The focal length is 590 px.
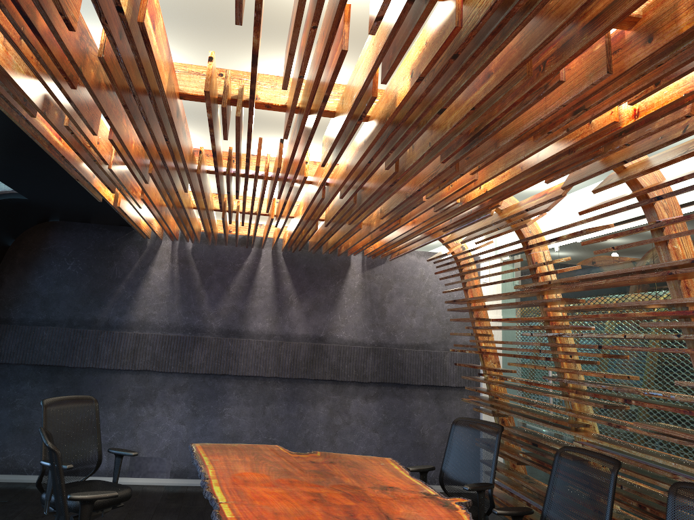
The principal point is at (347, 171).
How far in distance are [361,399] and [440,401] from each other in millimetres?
1076

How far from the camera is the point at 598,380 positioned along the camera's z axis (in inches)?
236

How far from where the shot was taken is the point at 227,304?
7786 millimetres

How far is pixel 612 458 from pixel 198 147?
430cm

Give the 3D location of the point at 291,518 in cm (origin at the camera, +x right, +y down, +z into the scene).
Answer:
(-32, 202, 344)

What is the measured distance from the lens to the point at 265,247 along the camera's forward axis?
26.4 feet

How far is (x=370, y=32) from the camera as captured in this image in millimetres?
2142

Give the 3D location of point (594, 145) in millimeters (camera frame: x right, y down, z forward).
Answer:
(1348, -137, 3244)

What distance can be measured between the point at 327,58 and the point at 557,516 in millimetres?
3406

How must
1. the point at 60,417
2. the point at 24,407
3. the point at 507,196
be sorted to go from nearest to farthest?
1. the point at 507,196
2. the point at 60,417
3. the point at 24,407

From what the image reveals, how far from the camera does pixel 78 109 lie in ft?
10.2

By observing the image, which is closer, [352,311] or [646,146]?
[646,146]

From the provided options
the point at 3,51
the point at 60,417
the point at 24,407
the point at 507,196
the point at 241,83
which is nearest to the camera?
the point at 3,51

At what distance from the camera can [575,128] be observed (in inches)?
116

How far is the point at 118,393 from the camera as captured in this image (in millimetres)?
7290

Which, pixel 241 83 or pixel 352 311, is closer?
pixel 241 83

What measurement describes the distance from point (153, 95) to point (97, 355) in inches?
221

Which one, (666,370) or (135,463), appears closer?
(666,370)

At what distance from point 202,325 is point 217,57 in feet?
15.7

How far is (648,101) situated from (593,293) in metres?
4.04

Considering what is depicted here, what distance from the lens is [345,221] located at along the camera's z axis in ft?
18.6

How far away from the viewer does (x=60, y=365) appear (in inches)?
285

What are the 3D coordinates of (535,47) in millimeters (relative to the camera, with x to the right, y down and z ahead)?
(699, -459, 2201)
